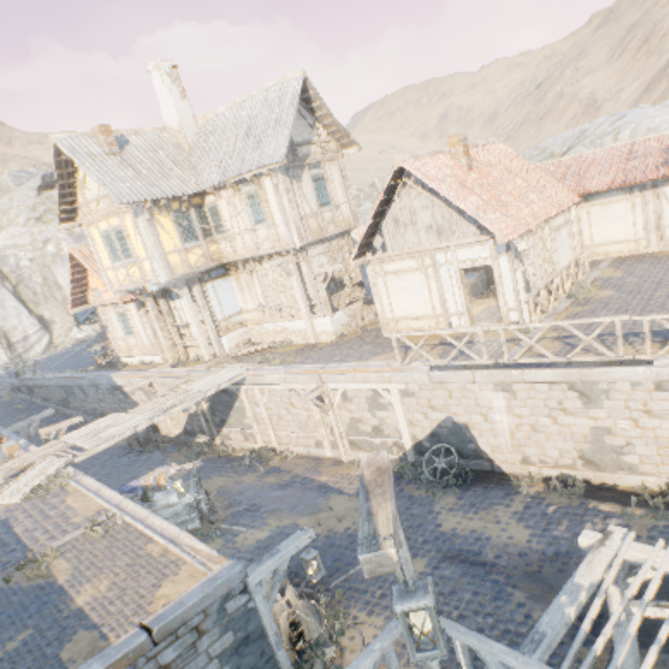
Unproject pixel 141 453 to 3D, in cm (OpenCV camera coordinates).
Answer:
(-886, 561, 2613)

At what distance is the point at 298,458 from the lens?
813 inches

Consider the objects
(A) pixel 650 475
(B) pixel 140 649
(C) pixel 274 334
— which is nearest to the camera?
(B) pixel 140 649

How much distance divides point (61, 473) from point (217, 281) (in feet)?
37.2

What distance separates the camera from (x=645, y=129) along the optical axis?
33.7 meters

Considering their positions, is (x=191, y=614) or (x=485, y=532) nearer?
(x=191, y=614)

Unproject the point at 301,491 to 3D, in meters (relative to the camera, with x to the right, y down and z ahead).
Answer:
(-1.03, 5.24, 18.07)

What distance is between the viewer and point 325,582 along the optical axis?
43.2ft

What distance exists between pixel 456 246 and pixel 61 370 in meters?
26.5

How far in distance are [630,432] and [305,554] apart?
8464 mm

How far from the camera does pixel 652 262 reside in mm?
21088

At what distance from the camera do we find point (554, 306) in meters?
18.2

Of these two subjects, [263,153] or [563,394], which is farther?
[263,153]

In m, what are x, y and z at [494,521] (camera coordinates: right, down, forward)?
(4.13, 4.83, 13.48)

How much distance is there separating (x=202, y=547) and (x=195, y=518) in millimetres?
7090

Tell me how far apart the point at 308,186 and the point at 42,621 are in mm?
17233

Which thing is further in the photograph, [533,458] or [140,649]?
[533,458]

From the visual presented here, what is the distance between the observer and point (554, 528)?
1254cm

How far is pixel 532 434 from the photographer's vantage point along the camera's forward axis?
14.6 meters

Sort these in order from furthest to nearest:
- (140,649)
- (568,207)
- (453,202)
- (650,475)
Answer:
1. (568,207)
2. (453,202)
3. (650,475)
4. (140,649)

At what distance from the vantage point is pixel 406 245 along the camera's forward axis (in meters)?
19.1

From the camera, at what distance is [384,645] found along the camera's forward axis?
16.7ft

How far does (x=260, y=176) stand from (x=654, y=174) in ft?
50.2
